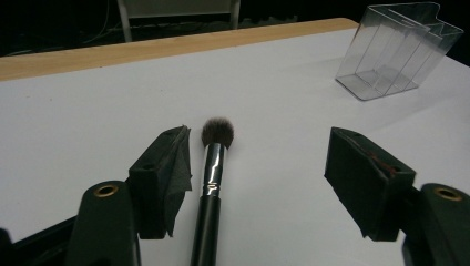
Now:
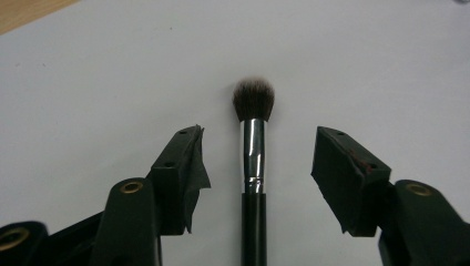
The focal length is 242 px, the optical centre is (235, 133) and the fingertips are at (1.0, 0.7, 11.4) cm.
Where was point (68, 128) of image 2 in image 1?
[52, 142]
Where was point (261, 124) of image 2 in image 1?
[221, 148]
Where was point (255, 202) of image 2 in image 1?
[211, 204]
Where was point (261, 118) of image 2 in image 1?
[222, 143]
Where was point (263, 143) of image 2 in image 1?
[222, 163]
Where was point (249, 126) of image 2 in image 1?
[213, 147]
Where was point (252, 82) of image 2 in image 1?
[217, 118]
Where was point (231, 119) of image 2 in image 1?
[198, 149]
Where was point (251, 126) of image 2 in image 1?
[214, 147]
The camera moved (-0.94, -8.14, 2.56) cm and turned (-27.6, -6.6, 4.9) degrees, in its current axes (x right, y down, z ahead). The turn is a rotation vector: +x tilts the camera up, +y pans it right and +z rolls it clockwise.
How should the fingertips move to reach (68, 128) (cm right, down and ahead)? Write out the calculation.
Same point in image 1: (52, 142)
Lens distortion: small
With the camera's turn undone = (52, 142) rotated by (27.6, 6.6, -4.9) degrees = (76, 38)
Parallax in y = 38 − 128 = -90 px
Pixels from centre = 38 − 133 = -95 px
Depth = (focal length × move down − pixels from centre × move ahead) / parallax = (242 × (-8.14) − (-95) × 2.56) / (-90) = (-1969.88 − (-243.2)) / (-90) = -1726.68 / (-90) = 19.2 cm
Right of the camera ≈ -13.4 cm
Down from the camera ≈ -0.4 cm
Offset = (right, down, depth) − fingertips = (-13.4, -0.4, 19.2) − (1.0, 0.7, 11.4) = (-14.4, -1.1, 7.8) cm
Between the fingers? no
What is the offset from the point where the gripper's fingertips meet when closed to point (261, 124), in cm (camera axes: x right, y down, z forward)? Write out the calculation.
Same point in image 1: (221, 148)
Lens distortion: small
With the camera's turn undone = (221, 148) rotated by (27.6, 6.6, -4.9) degrees = (245, 25)
Parallax in y = 25 − 124 = -99 px
Pixels from centre = 25 − 133 = -108 px
Depth = (focal length × move down − pixels from centre × move ahead) / parallax = (242 × (-8.14) − (-108) × 2.56) / (-99) = (-1969.88 − (-276.48)) / (-99) = -1693.4 / (-99) = 17.1 cm
Right of the camera = (x − centre x) × depth / focal length = (261 − 235) × 17.1 / 242 = 1.8 cm
Down from the camera = (y − centre y) × depth / focal length = (124 − 133) × 17.1 / 242 = -0.6 cm
Offset = (right, down, depth) − fingertips = (1.8, -0.6, 17.1) − (1.0, 0.7, 11.4) = (0.8, -1.3, 5.7) cm
Between the fingers? no
